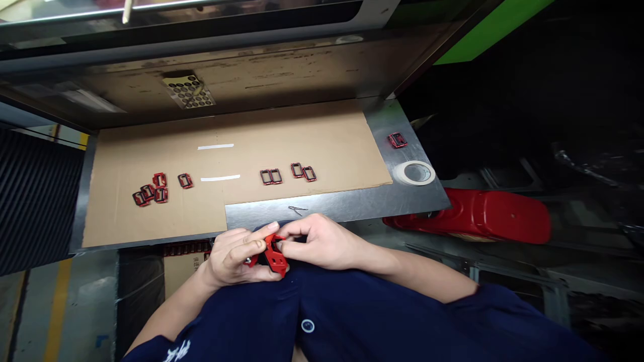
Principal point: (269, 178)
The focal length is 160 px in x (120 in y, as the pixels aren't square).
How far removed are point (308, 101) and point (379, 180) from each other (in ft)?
1.506

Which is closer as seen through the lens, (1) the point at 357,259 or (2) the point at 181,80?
(1) the point at 357,259

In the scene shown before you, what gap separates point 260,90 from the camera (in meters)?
0.501

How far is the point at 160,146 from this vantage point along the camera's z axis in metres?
0.593

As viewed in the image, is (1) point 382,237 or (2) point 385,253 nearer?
(2) point 385,253

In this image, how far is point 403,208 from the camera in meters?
0.498

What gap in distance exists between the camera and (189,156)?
57.3cm

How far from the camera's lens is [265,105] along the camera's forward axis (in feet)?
1.984

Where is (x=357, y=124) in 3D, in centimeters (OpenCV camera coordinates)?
(31.5, -25.5, 57.0)

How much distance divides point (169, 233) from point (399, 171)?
77.7 cm

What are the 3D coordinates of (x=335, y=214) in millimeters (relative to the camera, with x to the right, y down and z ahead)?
(208, 154, 495)

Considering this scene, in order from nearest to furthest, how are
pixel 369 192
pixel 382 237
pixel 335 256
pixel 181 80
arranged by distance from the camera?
pixel 335 256
pixel 181 80
pixel 369 192
pixel 382 237

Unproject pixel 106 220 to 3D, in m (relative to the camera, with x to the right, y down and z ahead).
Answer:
(-0.535, 0.188, 0.521)

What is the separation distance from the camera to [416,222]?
3.479 feet

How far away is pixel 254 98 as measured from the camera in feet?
1.783

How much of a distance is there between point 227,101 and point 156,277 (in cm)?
105.3

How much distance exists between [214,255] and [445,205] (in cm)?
69.9

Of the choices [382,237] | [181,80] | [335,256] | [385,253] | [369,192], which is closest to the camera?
[335,256]

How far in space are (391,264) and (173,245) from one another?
988mm

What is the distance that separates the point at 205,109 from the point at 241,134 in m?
0.176

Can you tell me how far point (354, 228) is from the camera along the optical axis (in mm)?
1237

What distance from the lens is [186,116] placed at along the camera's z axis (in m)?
0.597
